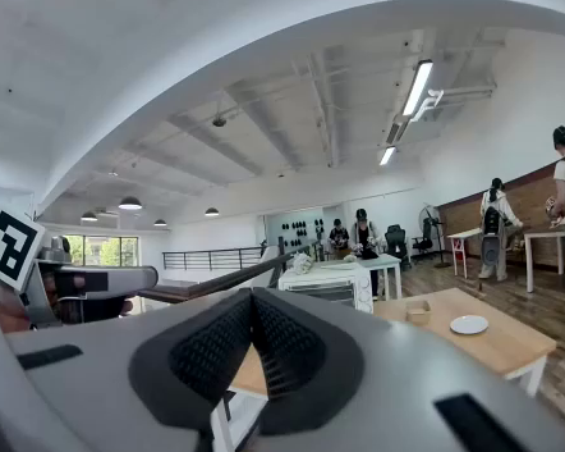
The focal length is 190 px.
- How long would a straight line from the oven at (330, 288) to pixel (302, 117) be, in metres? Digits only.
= 3.83
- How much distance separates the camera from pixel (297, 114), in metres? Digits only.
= 3.64
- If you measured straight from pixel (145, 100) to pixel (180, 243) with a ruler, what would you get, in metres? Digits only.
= 7.04
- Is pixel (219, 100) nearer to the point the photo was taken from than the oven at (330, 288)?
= no
